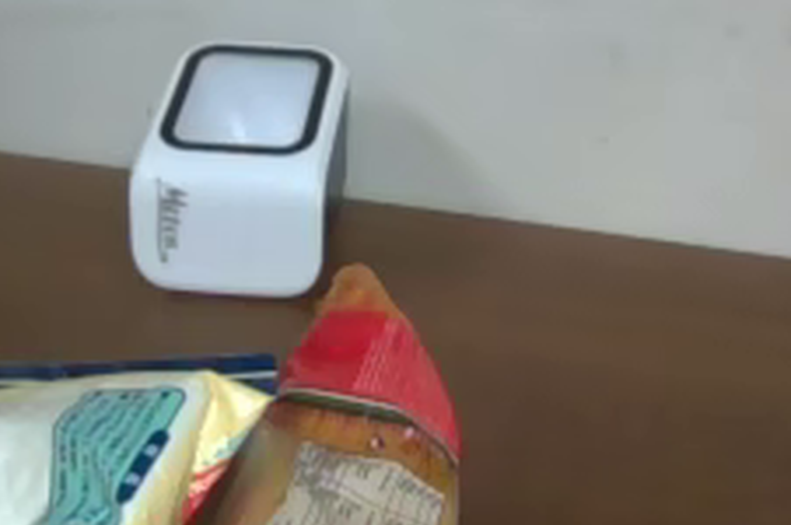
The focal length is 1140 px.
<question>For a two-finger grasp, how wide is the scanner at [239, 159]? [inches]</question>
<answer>About 3.7 inches</answer>
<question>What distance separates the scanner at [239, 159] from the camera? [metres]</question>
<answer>About 0.529 metres</answer>
